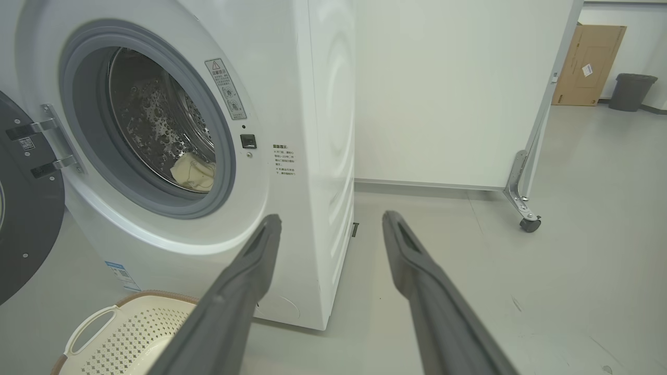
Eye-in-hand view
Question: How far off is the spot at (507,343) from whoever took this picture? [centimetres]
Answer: 54.9

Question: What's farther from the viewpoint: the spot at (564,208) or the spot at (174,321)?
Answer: spot at (564,208)

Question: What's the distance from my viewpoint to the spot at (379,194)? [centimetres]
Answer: 112.6

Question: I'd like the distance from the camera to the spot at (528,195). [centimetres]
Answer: 105.6

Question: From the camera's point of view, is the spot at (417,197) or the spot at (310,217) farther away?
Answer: spot at (417,197)

